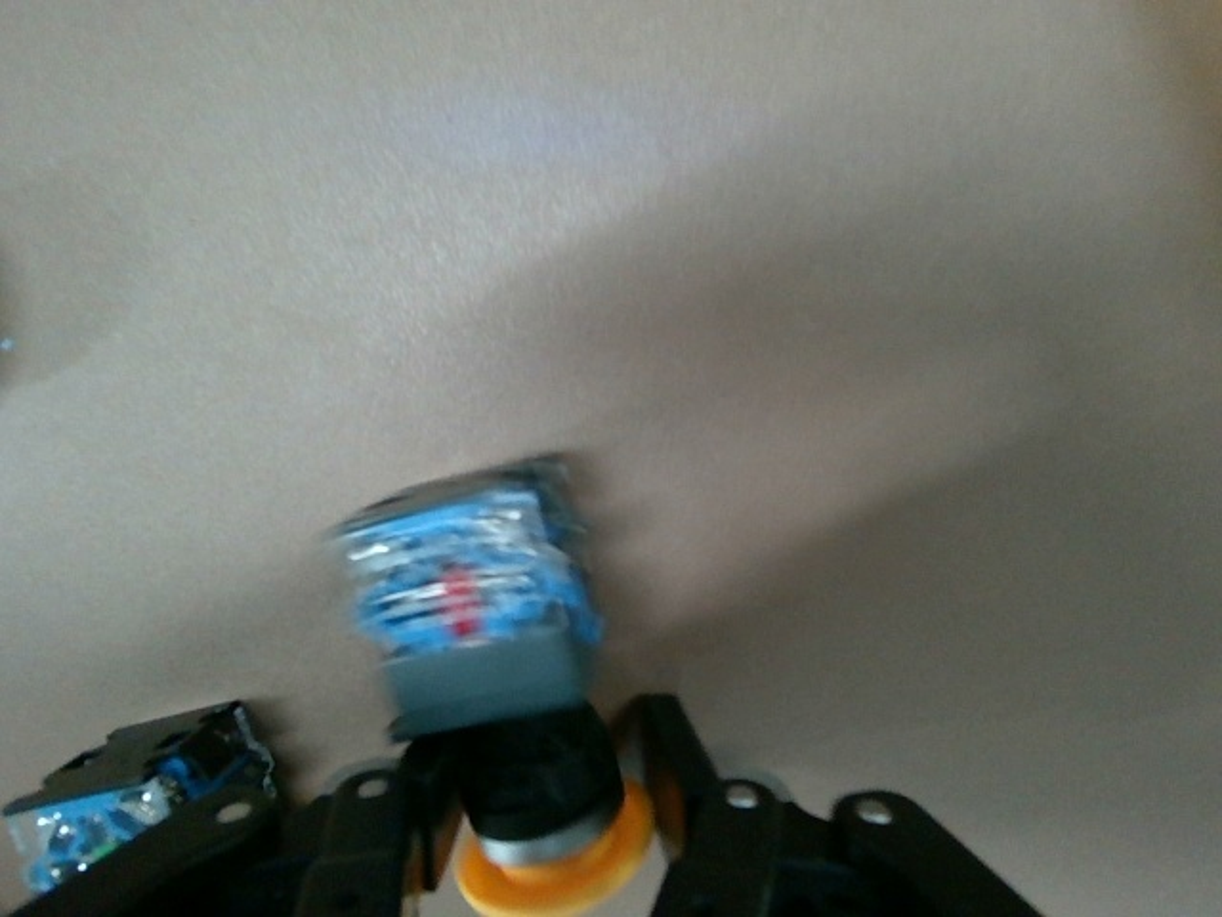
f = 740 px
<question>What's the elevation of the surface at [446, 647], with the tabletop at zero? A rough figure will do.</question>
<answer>Its height is 3 cm.</answer>
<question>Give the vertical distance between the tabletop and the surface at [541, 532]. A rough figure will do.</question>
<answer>Its height is 2 cm.</answer>
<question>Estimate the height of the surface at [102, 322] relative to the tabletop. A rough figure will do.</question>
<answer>It's 0 cm up.</answer>
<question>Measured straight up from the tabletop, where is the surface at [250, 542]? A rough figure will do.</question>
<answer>Its height is 0 cm.</answer>
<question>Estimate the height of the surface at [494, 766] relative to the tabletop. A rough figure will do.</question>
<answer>It's 3 cm up.</answer>
